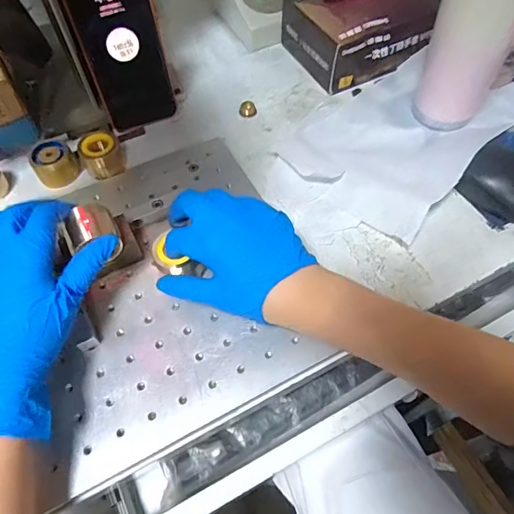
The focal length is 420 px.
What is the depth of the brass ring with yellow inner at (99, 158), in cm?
43.8
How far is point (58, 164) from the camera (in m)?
0.419
